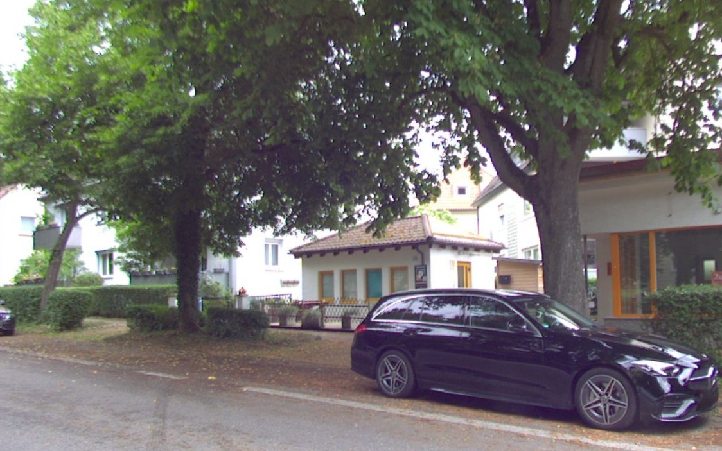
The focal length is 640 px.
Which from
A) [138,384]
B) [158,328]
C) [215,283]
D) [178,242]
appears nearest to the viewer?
[138,384]

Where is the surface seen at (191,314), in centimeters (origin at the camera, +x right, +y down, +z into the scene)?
(-442, 228, 1690)

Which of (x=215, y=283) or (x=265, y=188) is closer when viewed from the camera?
(x=265, y=188)

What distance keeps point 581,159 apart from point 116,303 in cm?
2295

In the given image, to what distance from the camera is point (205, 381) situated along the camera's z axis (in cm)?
1010

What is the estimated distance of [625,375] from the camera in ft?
20.3

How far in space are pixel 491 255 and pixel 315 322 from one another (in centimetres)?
756

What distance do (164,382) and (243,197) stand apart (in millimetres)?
9627

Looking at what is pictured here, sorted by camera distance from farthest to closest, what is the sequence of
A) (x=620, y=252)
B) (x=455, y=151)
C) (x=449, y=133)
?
(x=455, y=151)
(x=620, y=252)
(x=449, y=133)

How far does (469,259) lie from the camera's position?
22.7m

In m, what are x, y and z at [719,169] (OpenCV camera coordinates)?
(5.14, -0.78, 9.01)

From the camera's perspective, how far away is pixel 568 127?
10030 mm

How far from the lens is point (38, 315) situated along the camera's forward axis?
2278 centimetres

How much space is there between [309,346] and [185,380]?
557 cm

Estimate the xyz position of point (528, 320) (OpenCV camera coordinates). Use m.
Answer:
(2.29, 1.26, 8.55)

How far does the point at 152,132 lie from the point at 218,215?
298 inches

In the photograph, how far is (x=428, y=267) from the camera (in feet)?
68.6

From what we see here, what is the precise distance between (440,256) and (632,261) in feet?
23.2

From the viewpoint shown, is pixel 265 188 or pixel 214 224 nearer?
pixel 265 188

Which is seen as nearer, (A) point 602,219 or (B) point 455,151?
(A) point 602,219

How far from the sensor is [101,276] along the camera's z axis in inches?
1392

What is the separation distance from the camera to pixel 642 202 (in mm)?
14203

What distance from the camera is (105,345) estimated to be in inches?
689
